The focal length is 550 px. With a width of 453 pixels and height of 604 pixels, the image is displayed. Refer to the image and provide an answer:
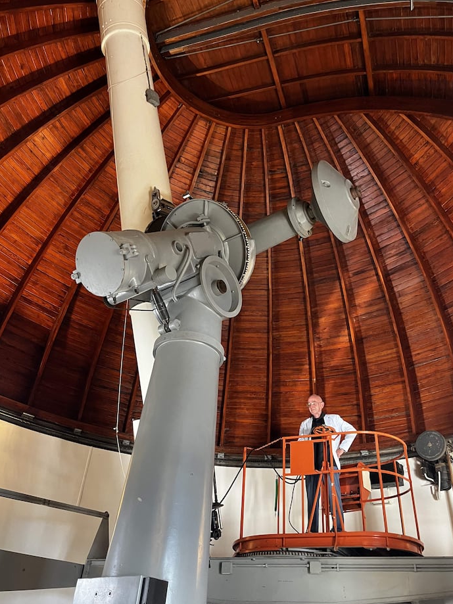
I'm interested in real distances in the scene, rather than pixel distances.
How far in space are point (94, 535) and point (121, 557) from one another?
762cm

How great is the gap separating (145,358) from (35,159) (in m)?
6.02

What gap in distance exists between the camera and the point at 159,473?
9.36ft

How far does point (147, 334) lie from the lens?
4.76 m

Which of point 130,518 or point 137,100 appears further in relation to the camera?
point 137,100

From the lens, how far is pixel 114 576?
261 centimetres

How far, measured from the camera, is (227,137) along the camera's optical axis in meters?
10.2

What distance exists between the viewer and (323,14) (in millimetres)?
7772

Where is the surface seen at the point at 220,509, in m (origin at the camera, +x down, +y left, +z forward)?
(3.87, 0.11, 10.23)

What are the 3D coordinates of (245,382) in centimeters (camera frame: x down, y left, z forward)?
(165, -39, 1127)

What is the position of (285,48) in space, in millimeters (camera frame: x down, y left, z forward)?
(-4057, -947, 8780)

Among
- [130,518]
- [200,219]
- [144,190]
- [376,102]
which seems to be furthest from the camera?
[376,102]

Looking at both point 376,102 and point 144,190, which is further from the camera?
point 376,102

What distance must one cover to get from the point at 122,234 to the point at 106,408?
26.9 feet

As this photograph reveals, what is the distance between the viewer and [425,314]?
10294 millimetres

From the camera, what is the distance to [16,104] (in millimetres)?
8667

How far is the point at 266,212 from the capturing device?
36.2ft

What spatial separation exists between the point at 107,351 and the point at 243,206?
4.00 m

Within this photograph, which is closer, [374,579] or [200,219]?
[200,219]

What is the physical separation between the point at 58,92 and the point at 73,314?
158 inches

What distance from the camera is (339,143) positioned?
10.2 m

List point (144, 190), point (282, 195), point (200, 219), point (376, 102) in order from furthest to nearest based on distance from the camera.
point (282, 195)
point (376, 102)
point (144, 190)
point (200, 219)

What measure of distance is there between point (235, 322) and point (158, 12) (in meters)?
5.82
